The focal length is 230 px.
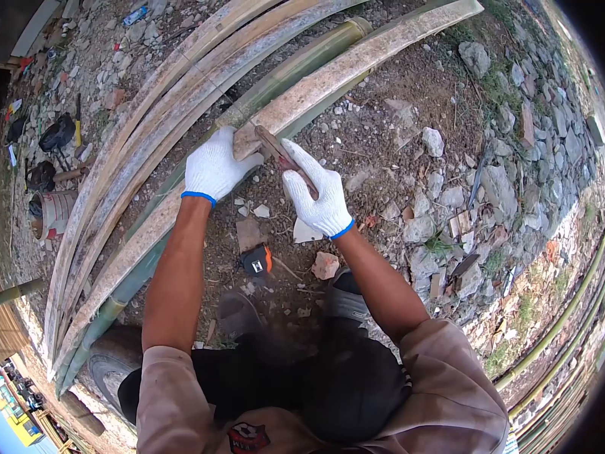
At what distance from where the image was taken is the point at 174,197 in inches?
15.44

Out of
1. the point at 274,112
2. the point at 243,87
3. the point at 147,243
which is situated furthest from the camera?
the point at 243,87

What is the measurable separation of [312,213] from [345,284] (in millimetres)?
268

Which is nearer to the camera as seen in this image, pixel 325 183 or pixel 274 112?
pixel 325 183

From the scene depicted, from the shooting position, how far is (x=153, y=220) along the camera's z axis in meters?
0.400

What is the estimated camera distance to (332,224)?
354 mm

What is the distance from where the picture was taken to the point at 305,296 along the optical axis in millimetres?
579

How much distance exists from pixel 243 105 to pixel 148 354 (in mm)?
467

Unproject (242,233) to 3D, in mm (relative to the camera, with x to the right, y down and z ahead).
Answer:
(-143, 16, 540)

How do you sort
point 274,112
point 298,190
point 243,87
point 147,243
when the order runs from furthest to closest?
1. point 243,87
2. point 147,243
3. point 274,112
4. point 298,190

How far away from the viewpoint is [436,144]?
46.4 cm

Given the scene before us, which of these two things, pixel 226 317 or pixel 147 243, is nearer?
pixel 147 243

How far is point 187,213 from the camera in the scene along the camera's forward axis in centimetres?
31.5

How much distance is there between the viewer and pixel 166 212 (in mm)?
396

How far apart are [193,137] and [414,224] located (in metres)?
0.590

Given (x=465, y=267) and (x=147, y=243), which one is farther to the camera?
(x=465, y=267)

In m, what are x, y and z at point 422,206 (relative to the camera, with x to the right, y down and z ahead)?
(0.290, -0.048, 0.503)

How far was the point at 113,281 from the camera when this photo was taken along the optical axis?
42.9 centimetres

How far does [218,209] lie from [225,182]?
196mm

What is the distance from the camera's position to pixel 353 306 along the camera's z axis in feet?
1.703

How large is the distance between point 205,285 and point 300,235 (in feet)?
0.960

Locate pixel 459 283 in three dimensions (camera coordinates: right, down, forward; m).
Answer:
(0.451, 0.159, 0.538)

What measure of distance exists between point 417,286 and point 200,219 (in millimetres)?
539
